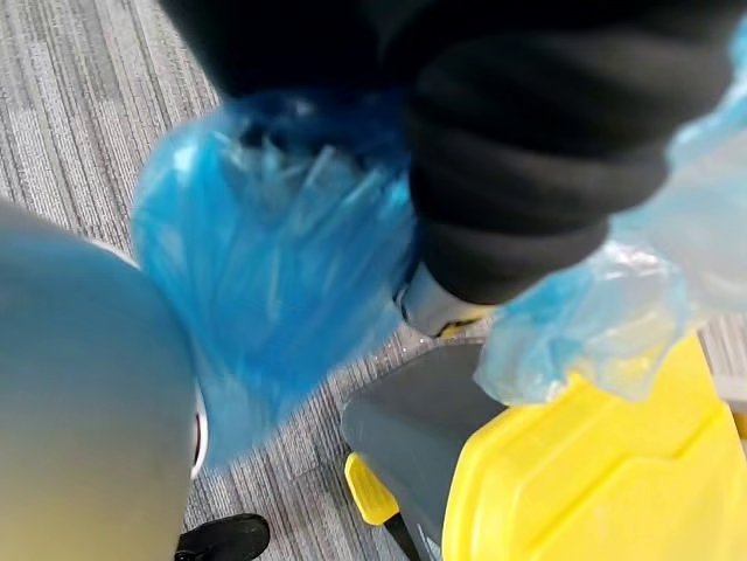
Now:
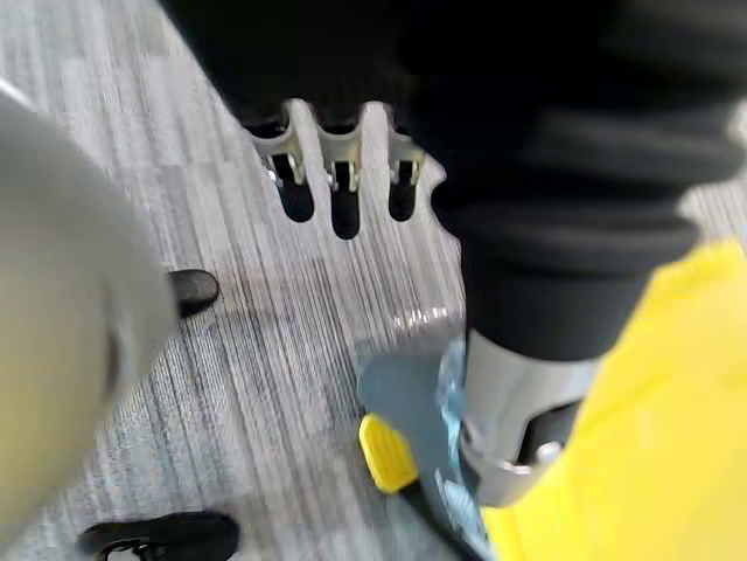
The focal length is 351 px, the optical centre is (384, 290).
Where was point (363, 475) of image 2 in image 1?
[350, 510]
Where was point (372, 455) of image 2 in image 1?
[358, 491]
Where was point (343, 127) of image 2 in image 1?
moved
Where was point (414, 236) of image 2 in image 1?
hidden
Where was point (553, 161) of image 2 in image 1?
on the gripper
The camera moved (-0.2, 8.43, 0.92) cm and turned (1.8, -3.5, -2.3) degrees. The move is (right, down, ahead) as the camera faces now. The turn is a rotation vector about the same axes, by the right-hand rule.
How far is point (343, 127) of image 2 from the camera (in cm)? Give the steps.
In image 1: it moved, so can't triangulate
Depth ≈ 11.0 cm
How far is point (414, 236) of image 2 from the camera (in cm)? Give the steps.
In image 1: hidden, so can't triangulate
Depth ≈ 67.5 cm
